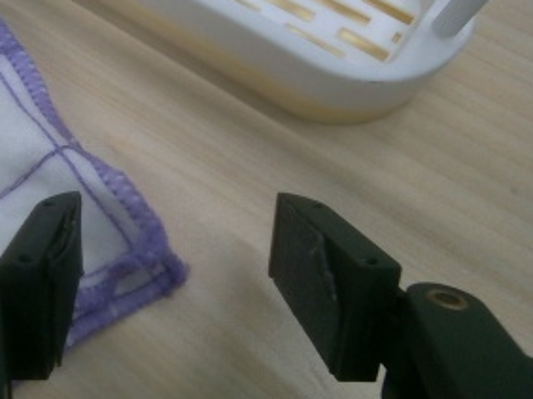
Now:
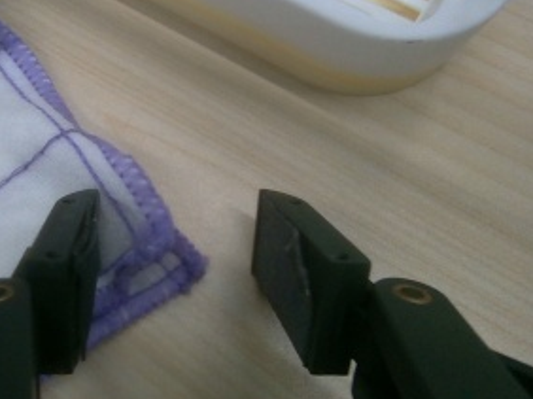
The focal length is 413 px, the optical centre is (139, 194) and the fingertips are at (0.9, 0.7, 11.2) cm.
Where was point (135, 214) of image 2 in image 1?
[130, 226]
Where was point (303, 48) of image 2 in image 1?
[283, 82]
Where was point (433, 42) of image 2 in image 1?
[394, 83]
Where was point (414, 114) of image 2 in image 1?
[382, 144]
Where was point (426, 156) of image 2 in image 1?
[390, 181]
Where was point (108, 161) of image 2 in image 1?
[101, 178]
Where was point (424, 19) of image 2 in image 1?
[390, 61]
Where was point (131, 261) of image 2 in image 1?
[127, 264]
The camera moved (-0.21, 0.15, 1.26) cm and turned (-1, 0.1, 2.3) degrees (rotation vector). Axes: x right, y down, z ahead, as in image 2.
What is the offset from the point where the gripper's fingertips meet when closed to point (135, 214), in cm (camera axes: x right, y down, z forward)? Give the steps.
In image 1: (130, 226)
Lens distortion: small
With the camera's turn undone = (130, 226) rotated by (1, -0.1, -2.3) degrees = (130, 219)
Parallax in x = 130 − 135 = -5 px, too small to triangulate
Estimated depth ≈ 9.1 cm
Right of the camera = (x − centre x) × depth ÷ focal length = (135 − 139) × 9.1 ÷ 413 = -0.1 cm
Down from the camera = (y − centre y) × depth ÷ focal length = (214 − 194) × 9.1 ÷ 413 = 0.4 cm
Offset = (right, down, depth) − fingertips = (-0.1, 0.4, 9.1) − (0.9, 0.7, 11.2) = (-1.0, -0.3, -2.1) cm
Is that point where the fingertips would close? yes
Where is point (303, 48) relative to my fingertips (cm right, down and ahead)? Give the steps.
In image 1: (283, 82)
Lens distortion: small
With the camera's turn undone = (283, 82) rotated by (1, -0.1, -2.3) degrees = (278, 69)
Parallax in x = 278 − 303 = -25 px
Pixels from centre = 278 − 139 = 139 px
Depth = (focal length × move right − pixels from centre × move ahead) ÷ parallax = (413 × (-0.21) − 139 × 1.26) ÷ (-25) = (-86.73 − 175.14) ÷ (-25) = -261.87 ÷ (-25) = 10.5 cm
Right of the camera = (x − centre x) × depth ÷ focal length = (303 − 139) × 10.5 ÷ 413 = 4.2 cm
Down from the camera = (y − centre y) × depth ÷ focal length = (48 − 194) × 10.5 ÷ 413 = -3.7 cm
Offset = (right, down, depth) − fingertips = (4.2, -3.7, 10.5) − (0.9, 0.7, 11.2) = (3.3, -4.4, -0.7) cm
Is that point where the fingertips would close? no
